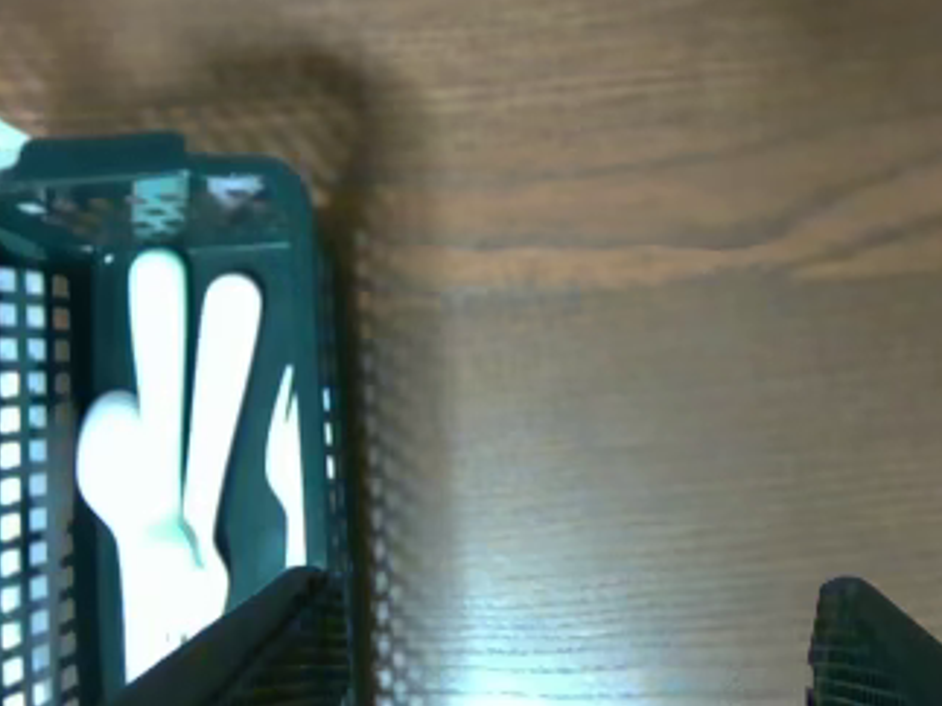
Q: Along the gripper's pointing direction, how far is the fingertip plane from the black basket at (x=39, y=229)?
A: 241 mm
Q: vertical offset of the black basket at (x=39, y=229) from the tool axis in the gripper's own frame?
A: Down by 45 mm
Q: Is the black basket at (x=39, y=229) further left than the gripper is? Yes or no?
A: Yes
